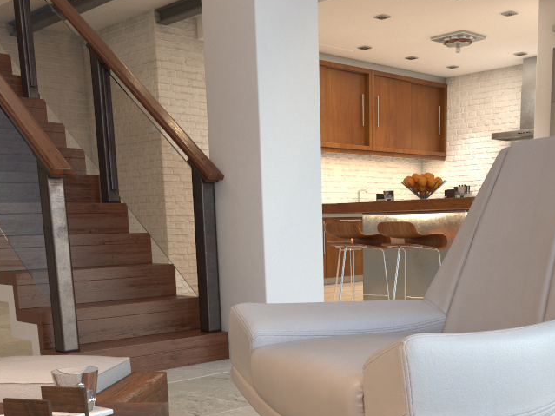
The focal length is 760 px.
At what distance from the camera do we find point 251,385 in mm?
2205

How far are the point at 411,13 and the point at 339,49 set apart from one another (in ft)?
5.61

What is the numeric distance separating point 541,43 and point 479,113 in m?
3.70

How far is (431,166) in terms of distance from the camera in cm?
1185

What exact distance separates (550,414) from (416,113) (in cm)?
988

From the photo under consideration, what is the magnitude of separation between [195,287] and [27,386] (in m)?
2.71

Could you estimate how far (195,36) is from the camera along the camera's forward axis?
927 cm

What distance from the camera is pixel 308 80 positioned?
4.41m

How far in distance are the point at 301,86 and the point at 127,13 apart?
5228mm

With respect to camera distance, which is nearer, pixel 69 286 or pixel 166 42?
pixel 69 286

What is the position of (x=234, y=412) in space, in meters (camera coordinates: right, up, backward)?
(-0.18, -0.83, -3.06)

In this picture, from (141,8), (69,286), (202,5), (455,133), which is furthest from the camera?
(455,133)

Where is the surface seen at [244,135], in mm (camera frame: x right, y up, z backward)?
(-171, 370, -4258)

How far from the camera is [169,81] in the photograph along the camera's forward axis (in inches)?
354

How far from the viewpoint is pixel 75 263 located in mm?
4613

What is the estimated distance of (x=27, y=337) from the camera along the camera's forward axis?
4.06m

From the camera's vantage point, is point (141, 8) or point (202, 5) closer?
point (202, 5)

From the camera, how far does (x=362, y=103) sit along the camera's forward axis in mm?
10490

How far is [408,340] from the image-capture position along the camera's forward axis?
1.49 meters

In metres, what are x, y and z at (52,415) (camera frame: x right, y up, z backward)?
(-0.42, -0.38, -1.40)

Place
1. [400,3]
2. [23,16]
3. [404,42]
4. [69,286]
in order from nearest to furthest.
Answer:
[69,286]
[23,16]
[400,3]
[404,42]

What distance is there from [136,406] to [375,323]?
986 millimetres

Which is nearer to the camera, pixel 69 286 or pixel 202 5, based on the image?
pixel 69 286
